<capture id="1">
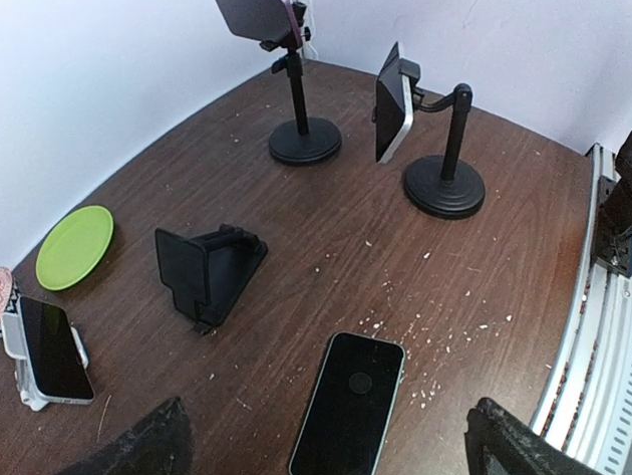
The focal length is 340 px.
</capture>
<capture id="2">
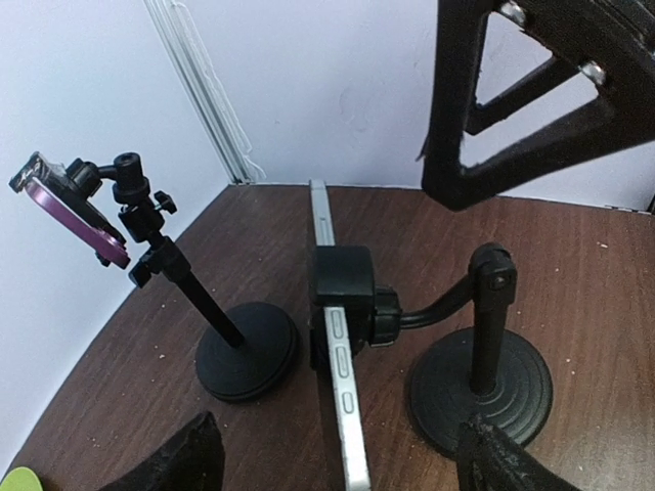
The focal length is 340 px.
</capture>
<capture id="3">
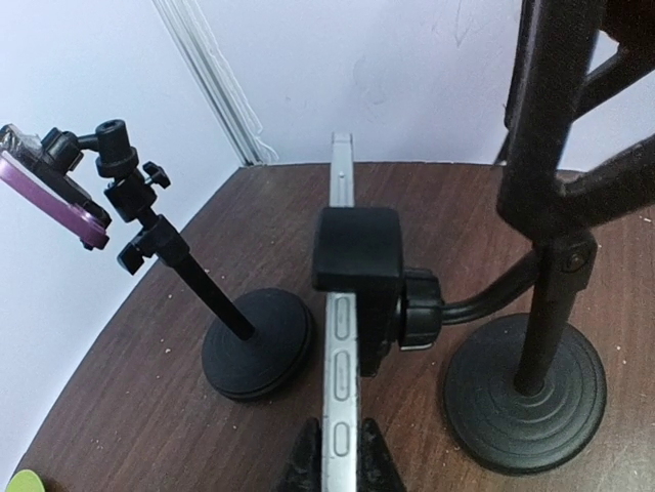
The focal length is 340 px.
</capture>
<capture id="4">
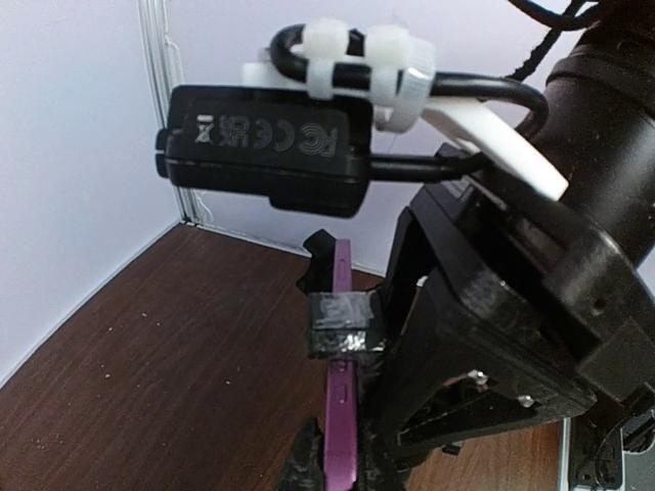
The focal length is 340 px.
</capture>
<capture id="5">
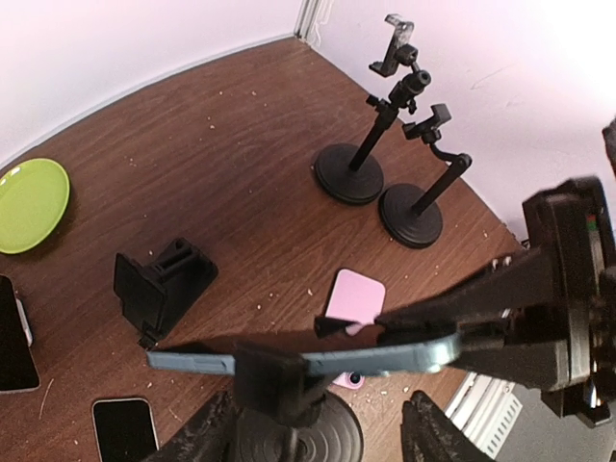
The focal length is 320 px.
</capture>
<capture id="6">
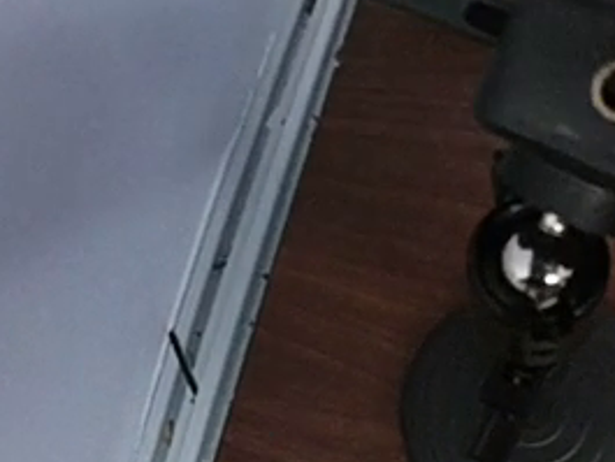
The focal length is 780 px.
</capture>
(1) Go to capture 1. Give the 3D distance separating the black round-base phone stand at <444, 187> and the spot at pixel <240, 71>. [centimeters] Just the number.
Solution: 53.4
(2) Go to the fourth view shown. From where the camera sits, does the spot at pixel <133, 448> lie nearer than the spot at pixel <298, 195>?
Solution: nope
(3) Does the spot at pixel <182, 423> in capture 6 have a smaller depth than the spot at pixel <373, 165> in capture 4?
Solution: nope
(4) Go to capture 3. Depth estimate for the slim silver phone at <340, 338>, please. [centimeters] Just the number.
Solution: 7.7
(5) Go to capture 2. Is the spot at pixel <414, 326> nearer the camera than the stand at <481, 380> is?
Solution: yep
